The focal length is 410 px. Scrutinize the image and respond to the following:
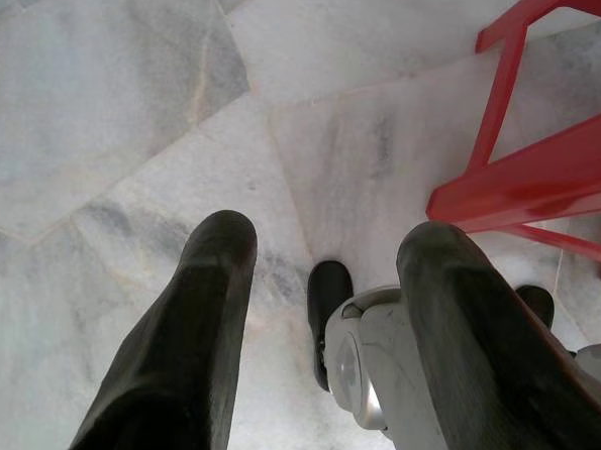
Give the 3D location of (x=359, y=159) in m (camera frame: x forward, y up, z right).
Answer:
(0.649, 0.102, 0.092)

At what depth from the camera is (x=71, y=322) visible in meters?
0.648

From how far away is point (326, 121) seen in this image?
0.652 m

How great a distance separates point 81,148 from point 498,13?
27.80 inches

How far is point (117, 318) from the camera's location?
646 millimetres

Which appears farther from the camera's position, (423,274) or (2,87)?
(2,87)

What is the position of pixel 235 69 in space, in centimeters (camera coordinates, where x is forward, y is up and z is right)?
(65.7, 25.0, -10.4)

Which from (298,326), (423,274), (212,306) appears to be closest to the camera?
(212,306)

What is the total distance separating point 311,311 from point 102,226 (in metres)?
0.358

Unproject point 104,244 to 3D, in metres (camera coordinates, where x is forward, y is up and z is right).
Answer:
(0.650, -0.032, -0.312)

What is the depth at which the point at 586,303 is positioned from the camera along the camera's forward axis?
0.639 meters

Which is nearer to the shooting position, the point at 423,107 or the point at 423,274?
the point at 423,274

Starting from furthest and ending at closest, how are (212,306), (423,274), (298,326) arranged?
(298,326), (423,274), (212,306)

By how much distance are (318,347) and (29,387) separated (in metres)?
0.465

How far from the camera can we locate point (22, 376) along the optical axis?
64.7cm

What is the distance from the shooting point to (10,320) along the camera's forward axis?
2.131ft

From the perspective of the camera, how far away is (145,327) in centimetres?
6.5

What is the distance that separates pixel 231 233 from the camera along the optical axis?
9.5cm

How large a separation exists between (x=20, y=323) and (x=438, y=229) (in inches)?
29.50

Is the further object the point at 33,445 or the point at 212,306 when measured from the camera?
the point at 33,445

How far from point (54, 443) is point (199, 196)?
45.4 cm

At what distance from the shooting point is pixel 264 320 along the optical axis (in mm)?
640

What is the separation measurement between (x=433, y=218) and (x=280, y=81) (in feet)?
1.061
